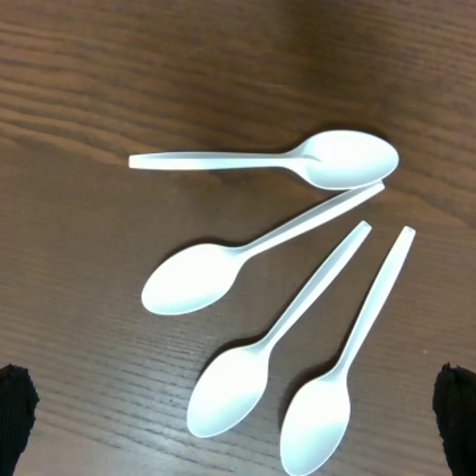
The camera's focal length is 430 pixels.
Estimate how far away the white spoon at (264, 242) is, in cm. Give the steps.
Real span ≈ 17.1 cm
Edges: (143, 303), (383, 183)
Span in pixels = √((383 − 143)² + (303 − 183)²) = 268 px
Depth = focal length × real span / span in pixels = 430 × 17.1 / 268 = 27.4 cm
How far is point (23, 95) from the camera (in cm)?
28.3
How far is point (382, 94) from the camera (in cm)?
27.9
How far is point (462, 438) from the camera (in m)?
0.085
